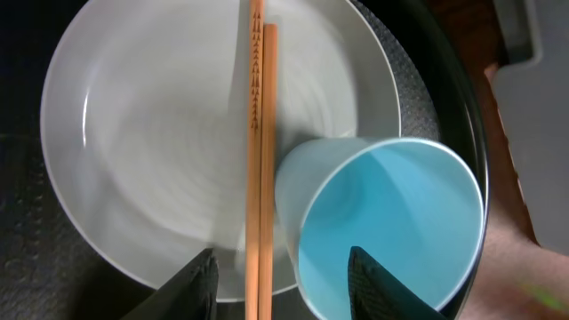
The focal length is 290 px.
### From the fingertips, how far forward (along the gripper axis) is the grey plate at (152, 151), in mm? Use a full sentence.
In the pointing direction, the distance still to close between the jaws and the grey plate at (152, 151) is 77 millimeters.

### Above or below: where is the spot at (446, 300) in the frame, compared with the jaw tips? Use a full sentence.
The spot at (446, 300) appears below the jaw tips in the frame.

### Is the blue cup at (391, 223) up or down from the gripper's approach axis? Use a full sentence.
In the tool frame, pointing straight at the blue cup at (391, 223) requires the gripper to move down.

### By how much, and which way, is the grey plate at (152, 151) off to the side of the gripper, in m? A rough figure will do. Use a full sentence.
The sideways correction needed to align the end effector with the grey plate at (152, 151) is 0.07 meters to the left.

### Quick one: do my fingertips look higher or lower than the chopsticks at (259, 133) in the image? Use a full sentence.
The fingertips are lower in the image.

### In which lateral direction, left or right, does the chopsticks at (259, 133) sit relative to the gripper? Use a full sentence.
Measured against the claw, the chopsticks at (259, 133) lies left.

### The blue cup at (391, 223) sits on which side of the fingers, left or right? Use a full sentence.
Measured against the claw, the blue cup at (391, 223) lies right.

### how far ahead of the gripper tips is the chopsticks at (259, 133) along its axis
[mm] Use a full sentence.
The chopsticks at (259, 133) lies ahead of the gripper tips, along the gripper axis, by 78 millimeters.

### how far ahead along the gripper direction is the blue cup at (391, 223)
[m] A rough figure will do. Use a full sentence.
Along where the gripper points, the separation between its tips and the blue cup at (391, 223) is 0.05 meters.

